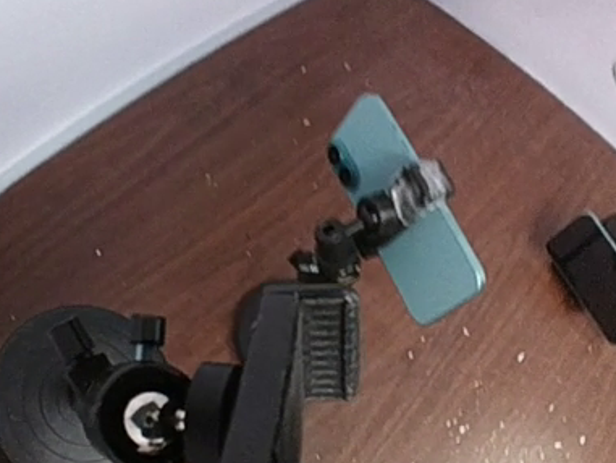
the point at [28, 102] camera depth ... 52.8 centimetres
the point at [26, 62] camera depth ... 48.7 centimetres
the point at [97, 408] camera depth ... 10.9 centimetres
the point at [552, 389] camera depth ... 52.6 centimetres
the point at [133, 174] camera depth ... 57.3 centimetres
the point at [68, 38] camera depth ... 51.1 centimetres
